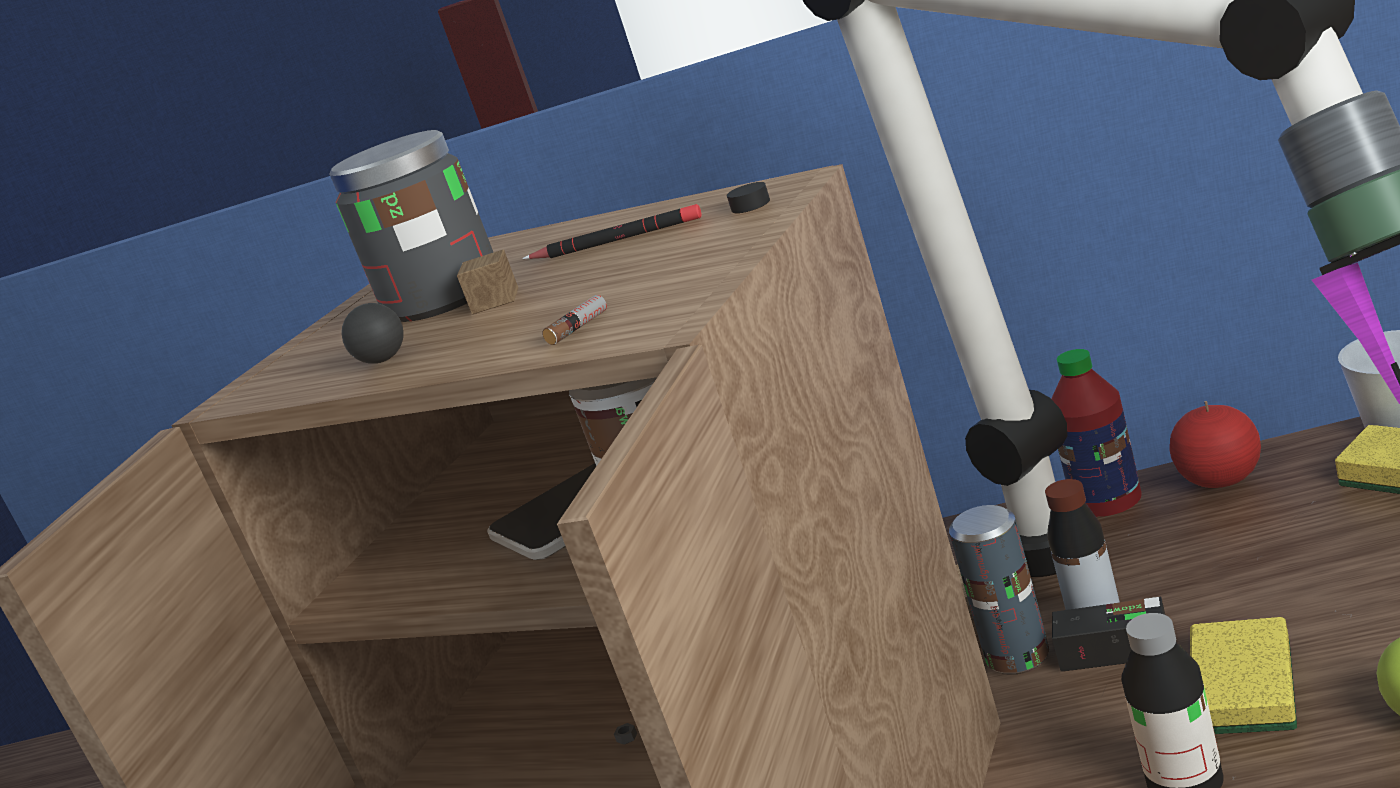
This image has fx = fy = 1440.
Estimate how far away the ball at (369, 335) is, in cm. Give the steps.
True size: about 3.5 cm
Opposite edges: (351, 354), (393, 312)
Apparent size = sqrt((393 - 351)^2 + (354 - 312)^2) = 59 px
Distance = focal length * true size / apparent size = 1440 * 3.5 / 59 = 85.4 cm
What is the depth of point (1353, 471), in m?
1.25
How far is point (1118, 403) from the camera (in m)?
1.32
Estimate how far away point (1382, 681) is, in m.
0.97
